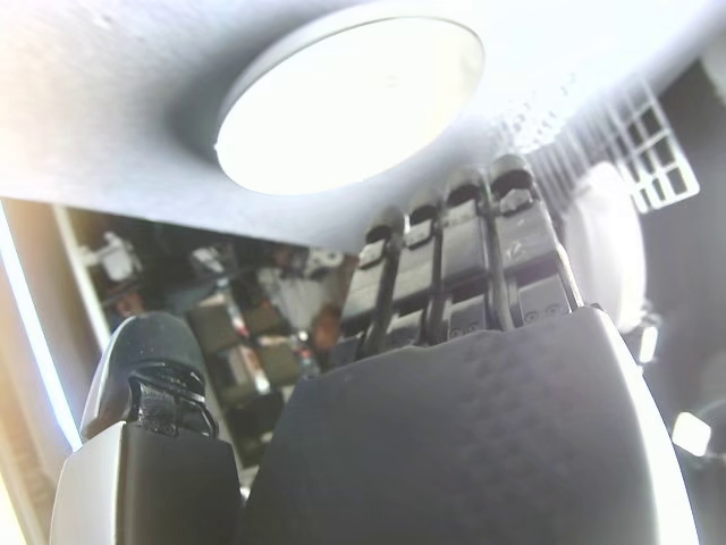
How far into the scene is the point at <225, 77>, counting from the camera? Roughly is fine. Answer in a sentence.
The distance between the lens and the point at <225, 77> is 21 cm.
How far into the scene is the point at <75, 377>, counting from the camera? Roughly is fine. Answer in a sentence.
The distance between the lens and the point at <75, 377> is 45 cm.
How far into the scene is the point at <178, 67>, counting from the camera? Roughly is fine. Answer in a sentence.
The distance between the lens and the point at <178, 67> is 19 cm.
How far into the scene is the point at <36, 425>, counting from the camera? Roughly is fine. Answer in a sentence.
The distance between the lens and the point at <36, 425> is 39 cm.
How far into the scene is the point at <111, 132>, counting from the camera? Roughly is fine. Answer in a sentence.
The distance between the lens and the point at <111, 132> is 21 cm.
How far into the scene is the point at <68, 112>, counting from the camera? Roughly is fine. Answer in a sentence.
The distance between the lens and the point at <68, 112> is 18 cm.
